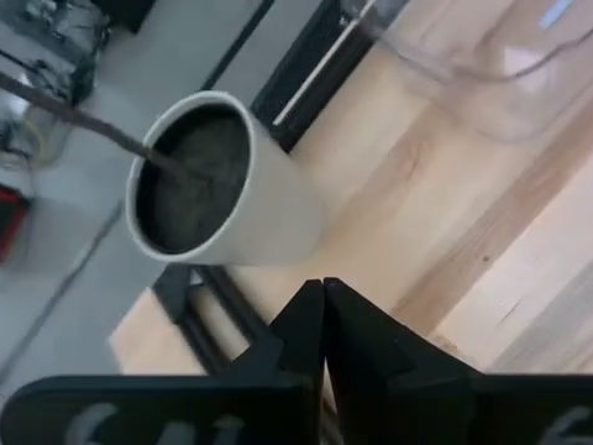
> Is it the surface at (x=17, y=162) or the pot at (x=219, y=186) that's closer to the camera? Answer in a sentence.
Between the surface at (x=17, y=162) and the pot at (x=219, y=186), the one that comes first in depth is the pot at (x=219, y=186).
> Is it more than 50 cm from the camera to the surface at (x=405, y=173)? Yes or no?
No.
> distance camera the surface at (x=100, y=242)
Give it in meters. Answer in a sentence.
In this image, the depth of the surface at (x=100, y=242) is roughly 2.085 m.
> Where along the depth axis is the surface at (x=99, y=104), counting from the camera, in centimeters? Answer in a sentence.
The surface at (x=99, y=104) is at a depth of 241.9 cm.
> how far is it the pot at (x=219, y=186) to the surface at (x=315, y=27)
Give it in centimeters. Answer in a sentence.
distance from the pot at (x=219, y=186) to the surface at (x=315, y=27) is roughly 25.3 cm
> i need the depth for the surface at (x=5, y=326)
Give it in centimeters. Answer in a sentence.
The surface at (x=5, y=326) is at a depth of 237.2 cm.
